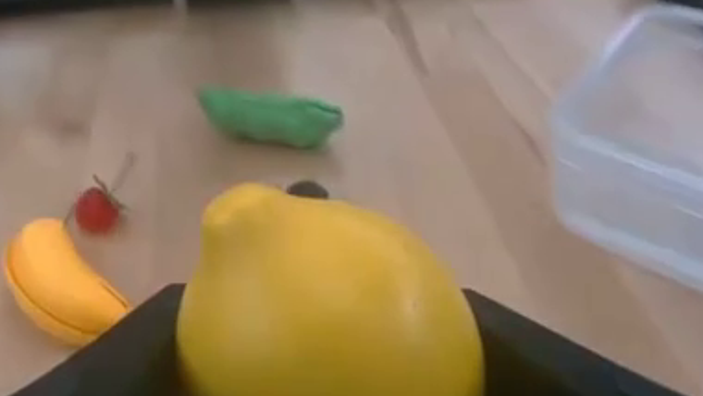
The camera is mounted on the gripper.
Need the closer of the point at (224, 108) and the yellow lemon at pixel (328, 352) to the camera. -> the yellow lemon at pixel (328, 352)
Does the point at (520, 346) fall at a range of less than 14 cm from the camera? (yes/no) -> yes
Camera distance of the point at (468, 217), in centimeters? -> about 35.2 cm
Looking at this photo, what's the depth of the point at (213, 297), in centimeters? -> about 8.0 cm
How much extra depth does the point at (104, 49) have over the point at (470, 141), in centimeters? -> about 7.6 cm
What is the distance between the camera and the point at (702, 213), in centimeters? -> about 28.5 cm
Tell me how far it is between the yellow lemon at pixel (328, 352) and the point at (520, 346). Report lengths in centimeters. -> about 2.7 cm
